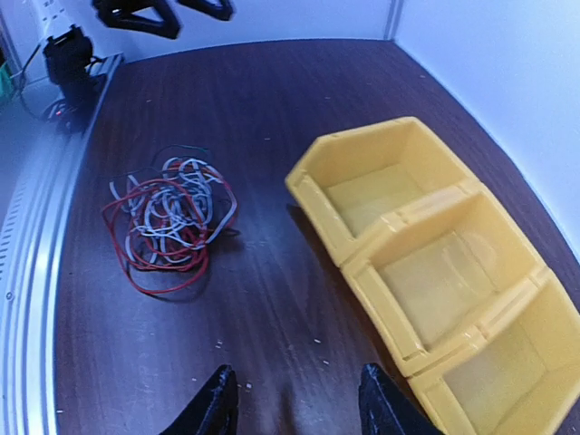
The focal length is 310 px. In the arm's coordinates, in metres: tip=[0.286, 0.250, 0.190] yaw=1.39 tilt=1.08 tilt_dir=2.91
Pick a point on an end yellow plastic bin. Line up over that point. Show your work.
End yellow plastic bin: at (359, 174)
Going straight down, the gripper lands at: (282, 405)
Gap right in the image ≈ 0.096 m
Gap up in the image ≈ 0.271 m
Image right, in the arm's axes = (cos(yaw), sin(yaw)) = (cos(1.39), sin(1.39)) = (0.180, 0.984)
Image up, in the arm's axes = (-sin(yaw), cos(yaw)) = (-0.984, 0.180)
Move = gap right × image right + gap up × image up = 0.096 × (0.180, 0.984) + 0.271 × (-0.984, 0.180) = (-0.249, 0.143) m
New position = tip + move = (0.286, 0.250) + (-0.249, 0.143) = (0.037, 0.393) m
Length of the move = √((-0.249)² + 0.143²) = 0.287 m
Lined up to begin with (within 0.02 m)? 0.287 ≥ 0.02, so no
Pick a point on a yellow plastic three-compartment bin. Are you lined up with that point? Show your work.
Yellow plastic three-compartment bin: at (469, 294)
Going straight down, the gripper lands at: (282, 405)
Gap right in the image ≈ 0.207 m
Gap up in the image ≈ 0.100 m
Image right, in the arm's axes = (cos(yaw), sin(yaw)) = (cos(1.39), sin(1.39)) = (0.180, 0.984)
Image up, in the arm's axes = (-sin(yaw), cos(yaw)) = (-0.984, 0.180)
Move = gap right × image right + gap up × image up = 0.207 × (0.180, 0.984) + 0.100 × (-0.984, 0.180) = (-0.061, 0.222) m
New position = tip + move = (0.286, 0.250) + (-0.061, 0.222) = (0.225, 0.472) m
Length of the move = √((-0.061)² + 0.222²) = 0.230 m
Lined up (within 0.02 m)? 0.230 ≥ 0.02, so no
